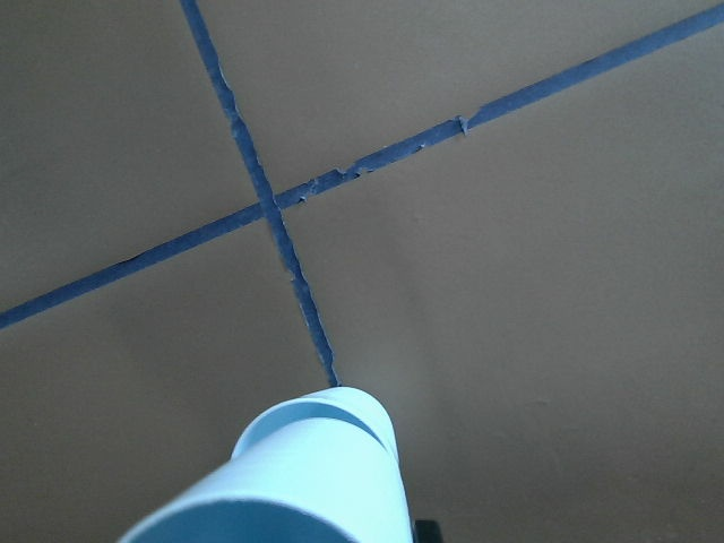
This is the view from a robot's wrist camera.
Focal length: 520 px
> Guess how far pixel (436, 222) is from the lens. Use inches.
approximately 12.1 inches
> How far is pixel (576, 321) from me, looking through this camera in inches?
approximately 11.6 inches
> If I'm looking through this camera, how far away is pixel (192, 474) in inches?
approximately 12.7 inches
> In three-dimensional space, how far apart are pixel (192, 474) and pixel (436, 222) in inches?
approximately 8.4 inches
